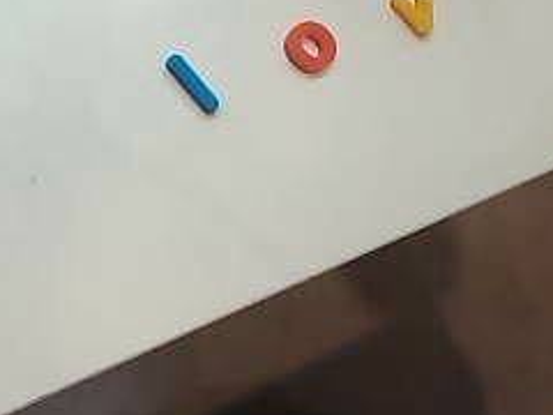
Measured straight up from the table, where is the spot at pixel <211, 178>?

It's 0.000 meters up.

